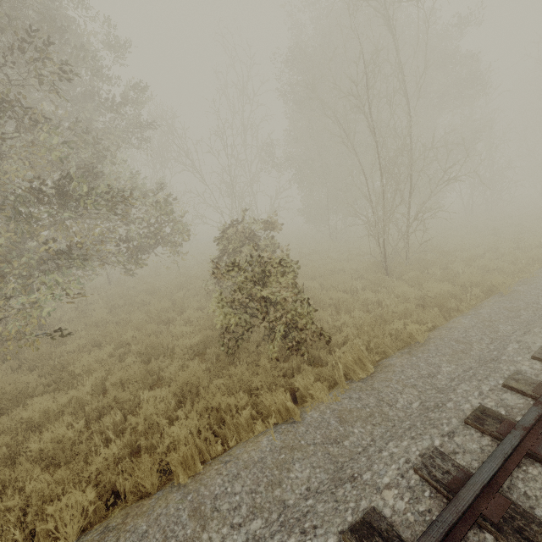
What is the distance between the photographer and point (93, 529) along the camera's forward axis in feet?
10.00

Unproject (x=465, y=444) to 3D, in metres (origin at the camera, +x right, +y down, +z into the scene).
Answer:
(2.13, 1.89, 2.96)

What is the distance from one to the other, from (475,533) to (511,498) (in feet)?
1.56

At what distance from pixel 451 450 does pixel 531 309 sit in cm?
489

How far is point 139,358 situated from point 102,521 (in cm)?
413

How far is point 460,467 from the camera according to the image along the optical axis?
105 inches

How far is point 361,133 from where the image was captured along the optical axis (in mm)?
18031

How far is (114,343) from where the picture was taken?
746 cm

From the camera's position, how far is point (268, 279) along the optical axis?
19.8 ft

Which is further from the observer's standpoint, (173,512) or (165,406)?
(165,406)

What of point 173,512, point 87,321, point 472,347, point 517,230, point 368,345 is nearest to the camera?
point 173,512

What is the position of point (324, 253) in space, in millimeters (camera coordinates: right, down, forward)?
(3063, -989, 15438)

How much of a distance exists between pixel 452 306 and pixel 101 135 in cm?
1352

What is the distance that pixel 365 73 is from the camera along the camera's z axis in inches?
345

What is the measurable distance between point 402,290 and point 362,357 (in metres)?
4.19

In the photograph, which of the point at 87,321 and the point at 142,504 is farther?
the point at 87,321

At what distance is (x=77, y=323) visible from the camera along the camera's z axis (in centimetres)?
946

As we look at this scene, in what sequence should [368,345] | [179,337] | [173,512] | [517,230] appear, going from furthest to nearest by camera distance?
[517,230] > [179,337] > [368,345] > [173,512]

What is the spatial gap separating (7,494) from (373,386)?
5.27 metres

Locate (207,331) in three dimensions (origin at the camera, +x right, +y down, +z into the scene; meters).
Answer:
(-1.61, 1.53, 6.83)

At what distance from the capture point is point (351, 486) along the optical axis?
107 inches

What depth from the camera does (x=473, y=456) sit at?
283cm

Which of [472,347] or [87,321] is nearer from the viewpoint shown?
[472,347]
